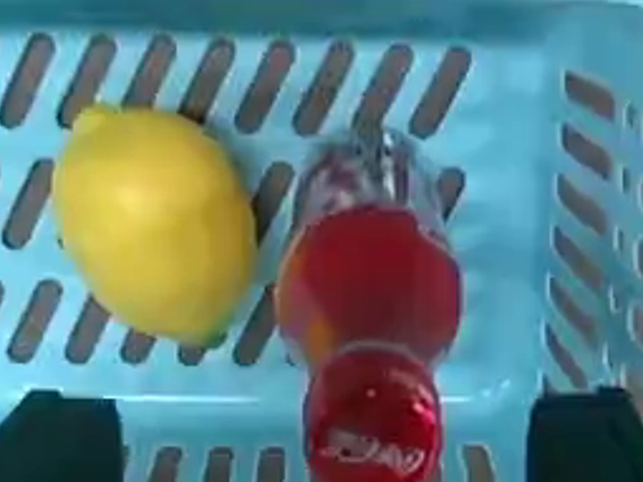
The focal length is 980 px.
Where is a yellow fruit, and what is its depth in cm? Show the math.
Position in the image: (152, 210)
Opposite edges: (155, 112), (155, 334)
Size in the image = 334 - 112 = 222 px
Actual size ≈ 7.5 cm
Distance = focal length · actual size / size in the image = 980 · 7.5 / 222 = 33.1 cm
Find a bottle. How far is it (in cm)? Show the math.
Position in the image: (366, 291)
Opposite edges: (278, 316), (457, 316)
Size in the image = 457 - 278 = 179 px
Actual size ≈ 4.7 cm
Distance = focal length · actual size / size in the image = 980 · 4.7 / 179 = 25.7 cm
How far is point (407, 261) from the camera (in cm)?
25.0
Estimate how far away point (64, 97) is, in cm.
36.2
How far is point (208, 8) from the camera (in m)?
0.358
